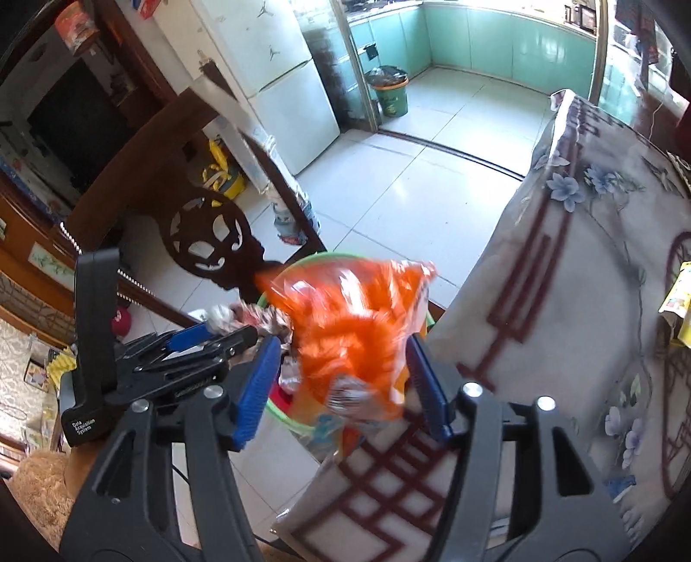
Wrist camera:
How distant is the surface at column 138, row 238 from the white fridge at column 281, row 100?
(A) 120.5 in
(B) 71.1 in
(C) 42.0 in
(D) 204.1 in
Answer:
B
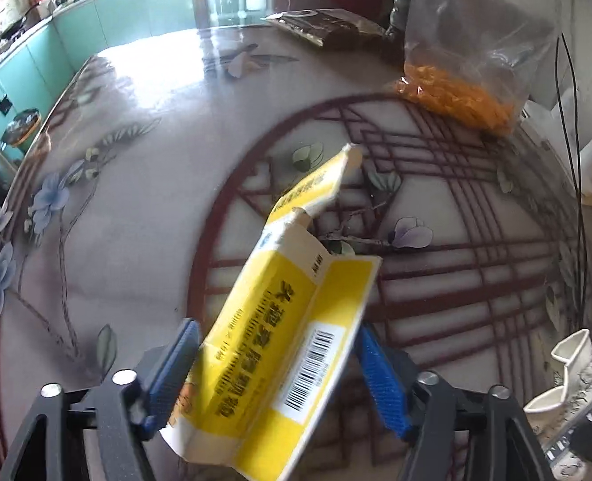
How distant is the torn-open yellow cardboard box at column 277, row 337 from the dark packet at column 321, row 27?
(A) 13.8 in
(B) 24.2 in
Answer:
A
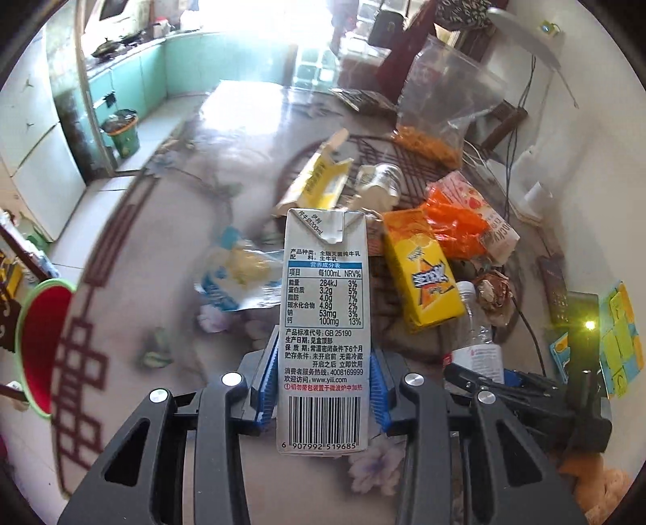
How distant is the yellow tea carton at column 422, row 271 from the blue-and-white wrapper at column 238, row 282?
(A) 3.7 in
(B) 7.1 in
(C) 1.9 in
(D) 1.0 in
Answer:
B
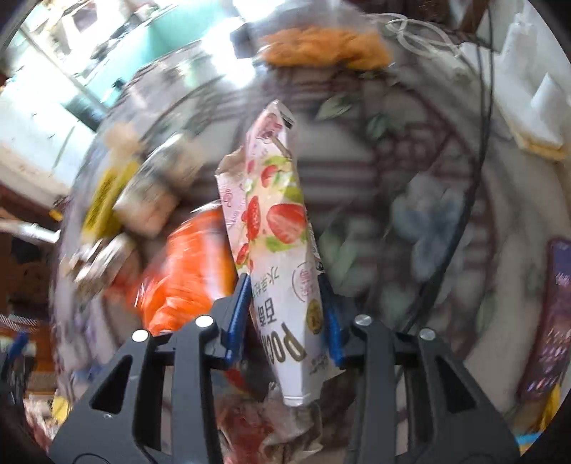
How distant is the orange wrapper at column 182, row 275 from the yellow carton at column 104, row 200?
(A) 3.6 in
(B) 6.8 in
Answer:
B
